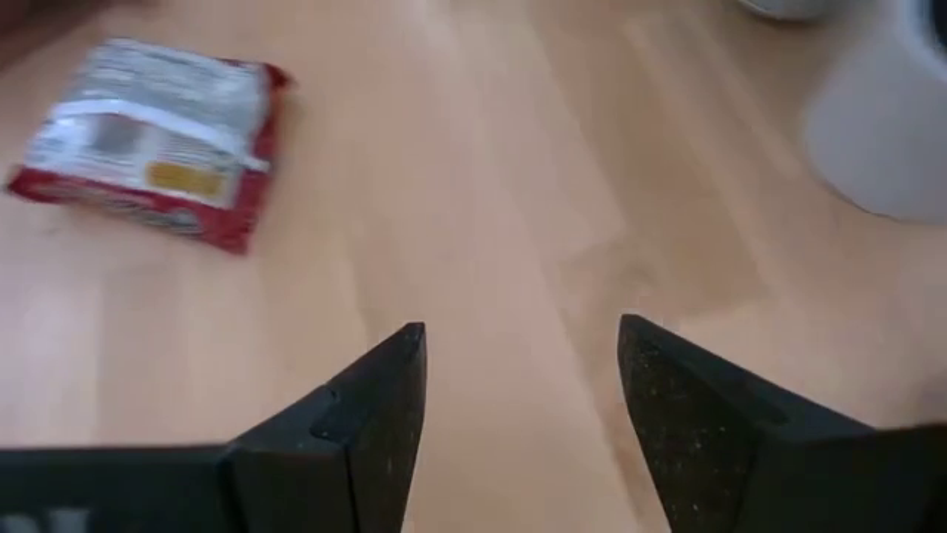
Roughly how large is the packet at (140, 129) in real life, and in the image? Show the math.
True size ~ 12.1 cm
Edges: (52, 106), (271, 164)
Size in pixels = sqrt((271 - 52)**2 + (164 - 106)**2) = 227 px
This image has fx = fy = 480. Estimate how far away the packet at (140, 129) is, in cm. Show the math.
Depth = focal length * true size / size in pixels = 480 * 12.1 / 227 = 25.6 cm
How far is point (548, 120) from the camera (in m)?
0.266
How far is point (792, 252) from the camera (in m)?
0.225
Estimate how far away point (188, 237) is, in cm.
26.8
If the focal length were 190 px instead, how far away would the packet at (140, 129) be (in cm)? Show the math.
Depth = focal length * true size / size in pixels = 190 * 12.1 / 227 = 10.1 cm
